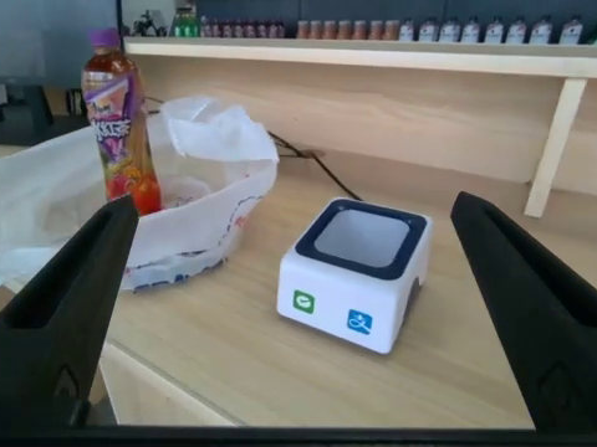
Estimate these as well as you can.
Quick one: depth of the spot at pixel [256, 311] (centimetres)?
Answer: 34.4
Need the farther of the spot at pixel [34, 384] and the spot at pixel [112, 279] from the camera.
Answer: spot at pixel [112, 279]
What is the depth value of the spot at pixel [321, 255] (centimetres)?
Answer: 31.3
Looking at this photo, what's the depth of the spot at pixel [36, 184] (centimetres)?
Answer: 46.1
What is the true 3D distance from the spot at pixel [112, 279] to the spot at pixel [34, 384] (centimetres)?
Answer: 3.7
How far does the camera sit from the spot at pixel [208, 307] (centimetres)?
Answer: 34.8
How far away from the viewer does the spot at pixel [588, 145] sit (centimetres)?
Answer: 52.2
